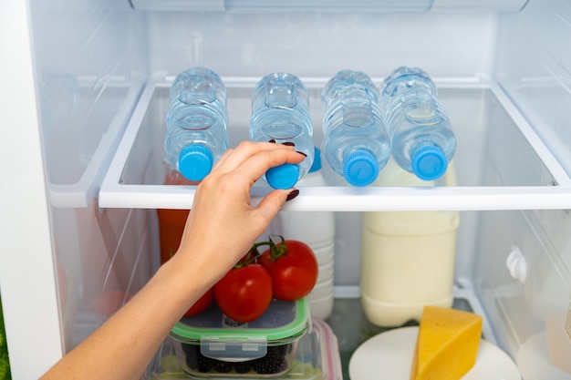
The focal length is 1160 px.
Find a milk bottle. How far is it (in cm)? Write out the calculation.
Pixel: (406, 255)
Edges: (397, 324), (419, 179)
Size in pixels = √((419 − 397)² + (324 − 179)²) = 147 px
True size ≈ 18.6 cm
Depth = focal length × true size ÷ size in pixels = 1160 × 18.6 ÷ 147 = 146.8 cm
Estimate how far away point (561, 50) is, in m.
1.249
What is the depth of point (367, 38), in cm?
145.8
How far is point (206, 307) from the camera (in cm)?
133.6
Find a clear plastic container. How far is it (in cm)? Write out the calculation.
Pixel: (354, 128)
Edges: (346, 70), (362, 185)
Size in pixels = √((362 − 346)² + (185 − 70)²) = 116 px
True size ≈ 12.1 cm
Depth = focal length × true size ÷ size in pixels = 1160 × 12.1 ÷ 116 = 121.0 cm
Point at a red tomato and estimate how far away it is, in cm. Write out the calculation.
Pixel: (290, 269)
Edges: (279, 243), (302, 297)
Size in pixels = √((302 − 279)² + (297 − 243)²) = 59 px
True size ≈ 6.7 cm
Depth = focal length × true size ÷ size in pixels = 1160 × 6.7 ÷ 59 = 131.7 cm
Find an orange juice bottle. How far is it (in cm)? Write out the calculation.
Pixel: (171, 220)
Edges: (164, 262), (178, 171)
Size in pixels = √((178 − 164)² + (262 − 171)²) = 92 px
True size ≈ 11.4 cm
Depth = focal length × true size ÷ size in pixels = 1160 × 11.4 ÷ 92 = 143.7 cm
